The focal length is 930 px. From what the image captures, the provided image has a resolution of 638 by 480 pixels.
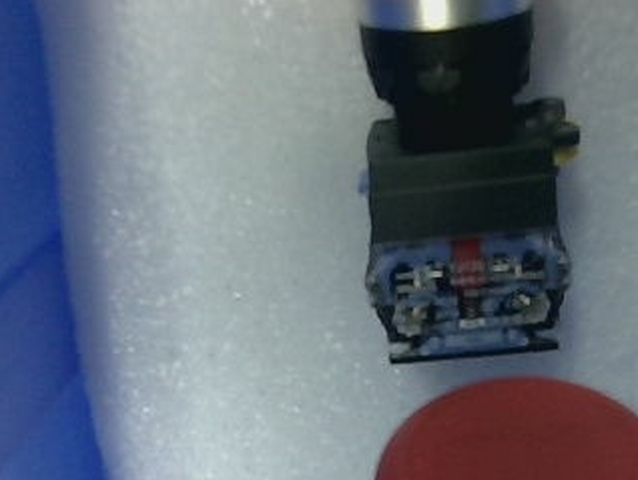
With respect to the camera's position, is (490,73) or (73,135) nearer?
(490,73)

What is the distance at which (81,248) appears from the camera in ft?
0.677

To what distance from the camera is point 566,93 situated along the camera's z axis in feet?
0.610

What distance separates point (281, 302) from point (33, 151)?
5.8 centimetres

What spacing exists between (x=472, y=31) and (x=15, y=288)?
0.100m

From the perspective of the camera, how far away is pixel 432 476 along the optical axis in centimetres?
13.6

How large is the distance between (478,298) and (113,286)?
0.082 meters

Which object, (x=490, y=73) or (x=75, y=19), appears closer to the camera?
(x=490, y=73)

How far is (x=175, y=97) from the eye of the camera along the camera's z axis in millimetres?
194

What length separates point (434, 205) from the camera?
0.166 metres

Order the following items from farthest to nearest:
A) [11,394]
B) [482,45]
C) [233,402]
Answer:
1. [233,402]
2. [11,394]
3. [482,45]

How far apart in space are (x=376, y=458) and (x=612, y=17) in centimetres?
11.2

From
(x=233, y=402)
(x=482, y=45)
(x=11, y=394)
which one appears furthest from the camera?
(x=233, y=402)

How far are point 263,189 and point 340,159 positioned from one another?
1.7 cm

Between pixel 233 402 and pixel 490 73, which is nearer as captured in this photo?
pixel 490 73

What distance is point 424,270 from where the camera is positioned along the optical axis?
0.171 metres

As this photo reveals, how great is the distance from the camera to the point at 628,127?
18.6 cm

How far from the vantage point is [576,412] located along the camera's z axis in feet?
0.474

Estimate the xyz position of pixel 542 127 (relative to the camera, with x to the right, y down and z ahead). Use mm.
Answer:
(40, -20, 167)

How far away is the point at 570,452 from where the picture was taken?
5.36 inches

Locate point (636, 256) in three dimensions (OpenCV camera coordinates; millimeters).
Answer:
(69, 3, 195)

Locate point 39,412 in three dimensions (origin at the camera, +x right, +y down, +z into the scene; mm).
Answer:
(-58, 36, 200)

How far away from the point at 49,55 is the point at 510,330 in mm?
106
